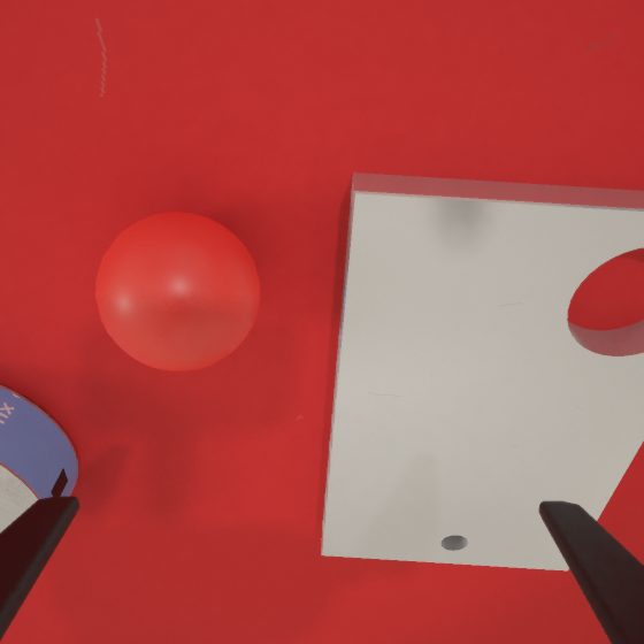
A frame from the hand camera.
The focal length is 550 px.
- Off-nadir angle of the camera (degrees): 36
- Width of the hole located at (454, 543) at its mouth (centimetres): 1
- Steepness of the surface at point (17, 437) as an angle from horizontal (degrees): 90
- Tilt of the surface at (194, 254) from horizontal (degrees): 63
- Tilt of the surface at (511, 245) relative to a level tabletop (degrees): 0
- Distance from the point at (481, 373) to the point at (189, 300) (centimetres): 9
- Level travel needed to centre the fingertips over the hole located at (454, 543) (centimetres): 12
